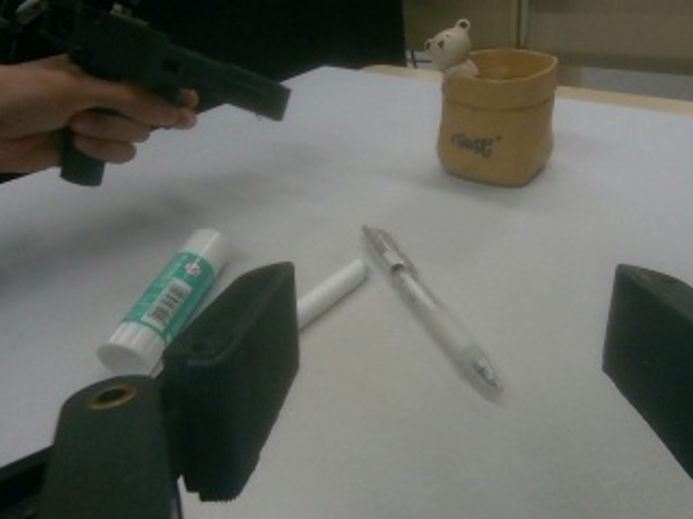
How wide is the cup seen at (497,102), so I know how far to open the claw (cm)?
7.4
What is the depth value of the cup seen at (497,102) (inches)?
11.7
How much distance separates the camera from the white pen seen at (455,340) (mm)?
220
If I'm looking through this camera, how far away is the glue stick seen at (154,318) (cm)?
23.1
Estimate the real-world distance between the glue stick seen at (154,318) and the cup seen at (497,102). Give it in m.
0.232
